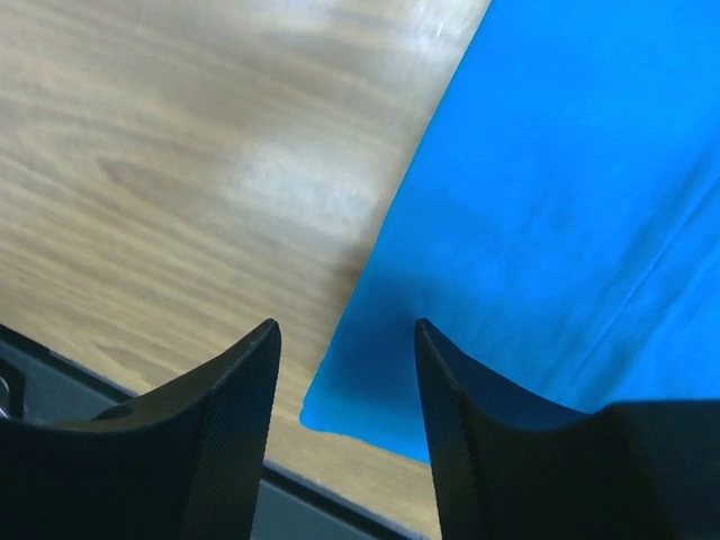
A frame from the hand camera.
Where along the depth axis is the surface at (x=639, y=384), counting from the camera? The depth is 15.3 cm.
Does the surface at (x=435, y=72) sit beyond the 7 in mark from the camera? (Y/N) N
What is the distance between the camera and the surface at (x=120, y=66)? Its depth is about 17.0 cm.
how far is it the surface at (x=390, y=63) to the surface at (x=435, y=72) Roughly 1.5 cm in a straight line.
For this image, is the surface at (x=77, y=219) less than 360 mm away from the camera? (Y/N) Y
